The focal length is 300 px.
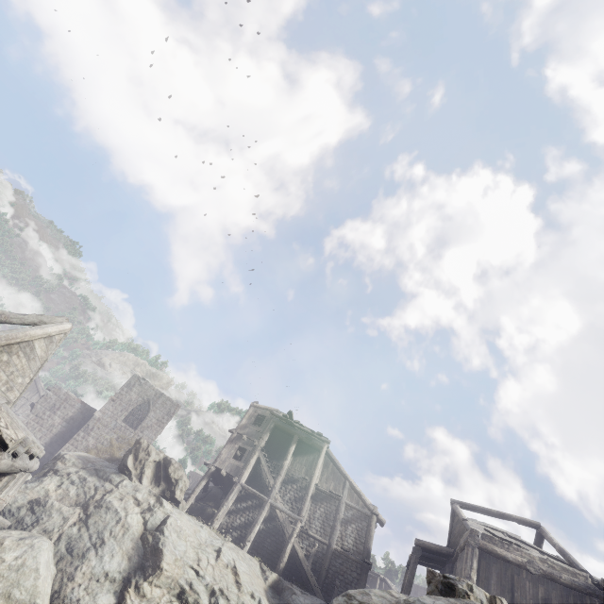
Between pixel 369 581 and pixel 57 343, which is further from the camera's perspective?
pixel 369 581

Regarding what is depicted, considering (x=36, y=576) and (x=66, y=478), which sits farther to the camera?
(x=66, y=478)

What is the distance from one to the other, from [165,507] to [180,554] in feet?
8.03

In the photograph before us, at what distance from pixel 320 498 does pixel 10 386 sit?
20.4m

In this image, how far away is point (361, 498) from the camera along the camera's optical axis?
75.2 feet

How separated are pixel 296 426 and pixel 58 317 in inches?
702

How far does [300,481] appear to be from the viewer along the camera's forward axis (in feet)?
76.7

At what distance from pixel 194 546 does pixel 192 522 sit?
155 cm

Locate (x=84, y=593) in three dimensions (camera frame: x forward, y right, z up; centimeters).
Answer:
(1181, -851, -1139)

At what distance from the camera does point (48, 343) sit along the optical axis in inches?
450

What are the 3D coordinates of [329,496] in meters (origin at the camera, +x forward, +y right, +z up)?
(22.91, 2.11, -14.78)

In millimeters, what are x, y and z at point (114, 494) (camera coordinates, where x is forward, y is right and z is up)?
(15547, -9644, -9935)

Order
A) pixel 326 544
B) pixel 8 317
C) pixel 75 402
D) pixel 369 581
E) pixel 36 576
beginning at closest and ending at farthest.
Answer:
1. pixel 8 317
2. pixel 36 576
3. pixel 326 544
4. pixel 75 402
5. pixel 369 581

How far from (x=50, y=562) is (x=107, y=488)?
12.4 ft

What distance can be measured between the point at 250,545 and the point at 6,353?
19.1 meters

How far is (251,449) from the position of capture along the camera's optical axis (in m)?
22.7

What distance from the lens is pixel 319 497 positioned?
74.7ft

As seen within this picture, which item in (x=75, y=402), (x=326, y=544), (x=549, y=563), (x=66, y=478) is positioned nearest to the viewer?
(x=549, y=563)

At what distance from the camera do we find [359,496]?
23062 mm

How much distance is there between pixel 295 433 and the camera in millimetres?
23703

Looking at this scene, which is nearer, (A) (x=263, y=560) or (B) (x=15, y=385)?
(B) (x=15, y=385)

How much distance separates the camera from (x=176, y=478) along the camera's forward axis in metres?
17.2

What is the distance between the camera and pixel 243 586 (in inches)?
558
